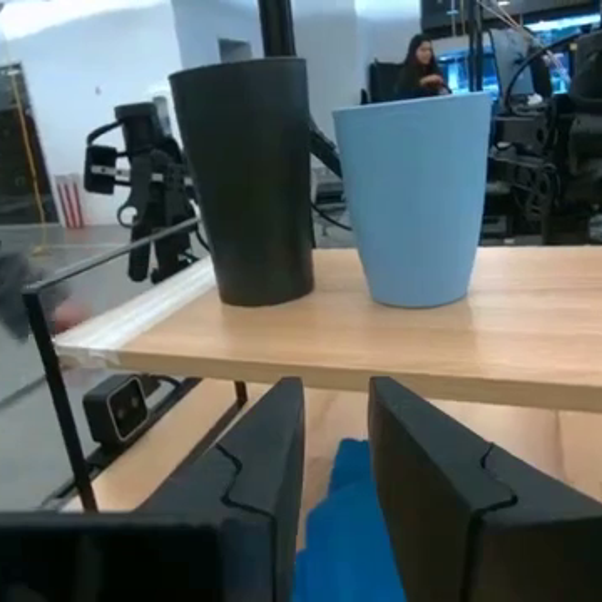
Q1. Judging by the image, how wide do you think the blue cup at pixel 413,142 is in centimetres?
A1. 6.6cm

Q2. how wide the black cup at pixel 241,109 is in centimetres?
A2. 6.2cm

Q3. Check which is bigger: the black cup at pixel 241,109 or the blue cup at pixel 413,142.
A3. The black cup

